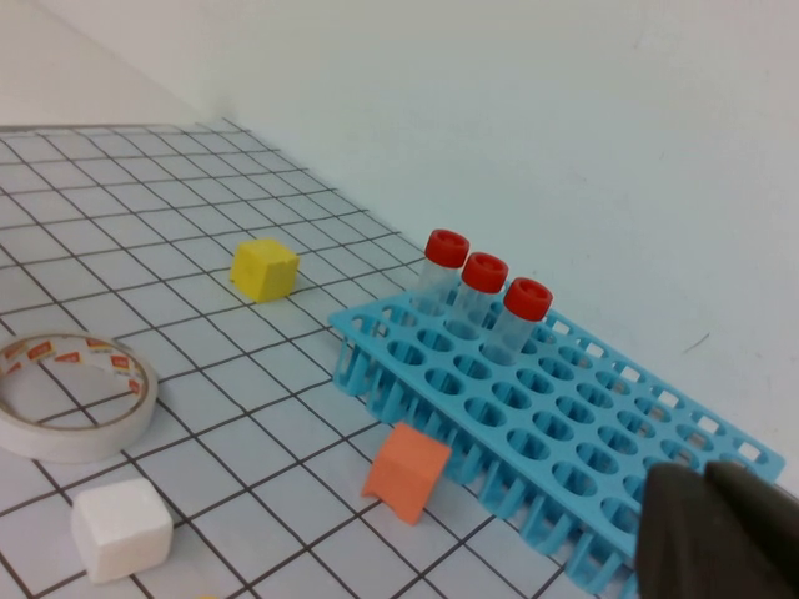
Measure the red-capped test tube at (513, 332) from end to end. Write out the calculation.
True size ≈ 5.9 cm
Edge pixels: (500, 363), (535, 282)
Size in pixels = √((535 − 500)² + (363 − 282)²) = 88 px
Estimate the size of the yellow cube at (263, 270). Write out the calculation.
True size ≈ 4.9 cm
Edge pixels: (256, 301), (271, 239)
Size in pixels = √((271 − 256)² + (301 − 239)²) = 64 px
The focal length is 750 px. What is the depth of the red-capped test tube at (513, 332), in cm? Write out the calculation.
Distance = focal length × true size / size in pixels = 750 × 5.9 / 88 = 50.3 cm
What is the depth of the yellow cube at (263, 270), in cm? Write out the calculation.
Distance = focal length × true size / size in pixels = 750 × 4.9 / 64 = 57.4 cm
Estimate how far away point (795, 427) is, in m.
0.587
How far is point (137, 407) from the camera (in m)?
0.406
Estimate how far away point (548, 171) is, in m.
0.659
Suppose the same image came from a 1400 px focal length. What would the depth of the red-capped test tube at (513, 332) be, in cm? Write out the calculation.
Distance = focal length × true size / size in pixels = 1400 × 5.9 / 88 = 93.9 cm
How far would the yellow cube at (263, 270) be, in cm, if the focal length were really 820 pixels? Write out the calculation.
Distance = focal length × true size / size in pixels = 820 × 4.9 / 64 = 62.8 cm
